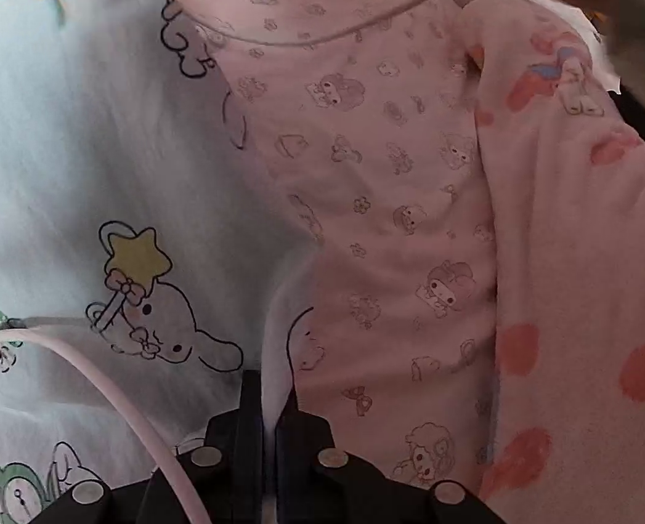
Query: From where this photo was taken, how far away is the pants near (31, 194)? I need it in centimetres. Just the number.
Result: 10.2
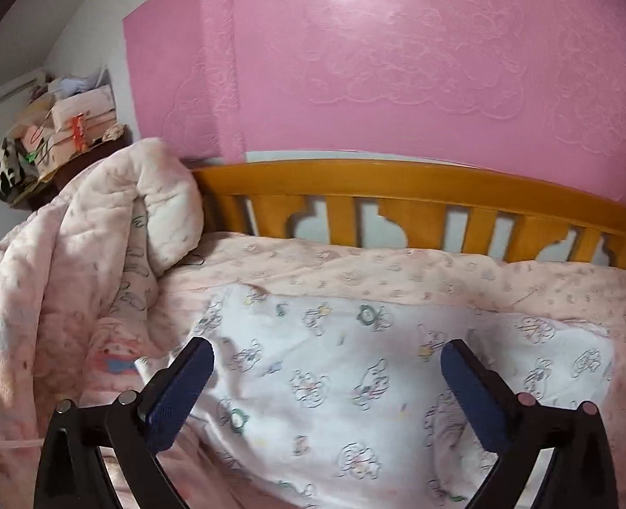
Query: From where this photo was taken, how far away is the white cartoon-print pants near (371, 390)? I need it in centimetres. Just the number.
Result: 28.9
